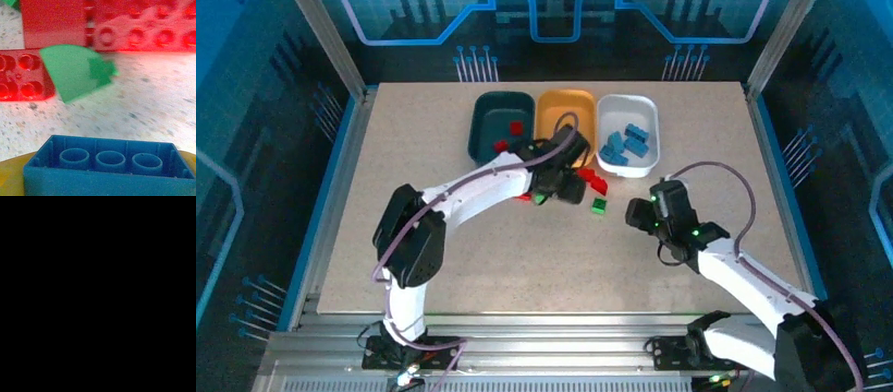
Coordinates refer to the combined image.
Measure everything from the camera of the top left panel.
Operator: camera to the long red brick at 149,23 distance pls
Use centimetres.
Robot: I'd say 9.7 cm.
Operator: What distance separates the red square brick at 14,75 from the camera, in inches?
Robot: About 4.3 in.
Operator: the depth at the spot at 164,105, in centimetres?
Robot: 12.4 cm or so.
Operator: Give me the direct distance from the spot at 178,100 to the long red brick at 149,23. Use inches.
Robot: Estimated: 2.2 in.
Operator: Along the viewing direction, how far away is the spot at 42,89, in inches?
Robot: I'd estimate 4.3 in.
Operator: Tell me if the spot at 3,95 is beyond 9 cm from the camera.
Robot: Yep
